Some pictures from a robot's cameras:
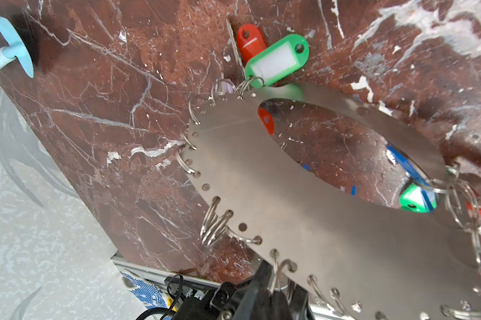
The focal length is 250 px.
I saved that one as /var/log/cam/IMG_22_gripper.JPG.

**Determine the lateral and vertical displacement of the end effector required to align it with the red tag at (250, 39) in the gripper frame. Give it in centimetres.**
0.9 cm left; 7.7 cm up

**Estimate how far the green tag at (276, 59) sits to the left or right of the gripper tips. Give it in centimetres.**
0.9 cm right

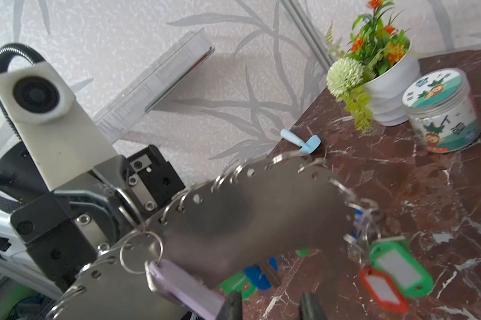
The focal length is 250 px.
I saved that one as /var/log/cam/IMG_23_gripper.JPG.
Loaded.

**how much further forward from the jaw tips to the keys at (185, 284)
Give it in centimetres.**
1.5 cm

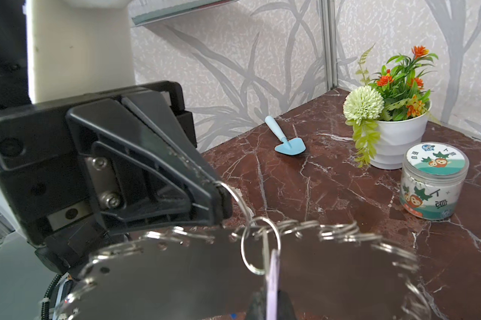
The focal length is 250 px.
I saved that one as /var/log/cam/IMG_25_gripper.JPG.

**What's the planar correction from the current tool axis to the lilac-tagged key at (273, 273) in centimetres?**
0.3 cm right; 1.5 cm up

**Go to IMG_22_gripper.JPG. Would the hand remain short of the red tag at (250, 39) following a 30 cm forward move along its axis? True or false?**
False

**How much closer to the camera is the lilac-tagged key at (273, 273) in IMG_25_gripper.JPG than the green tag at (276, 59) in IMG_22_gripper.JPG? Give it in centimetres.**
8.2 cm

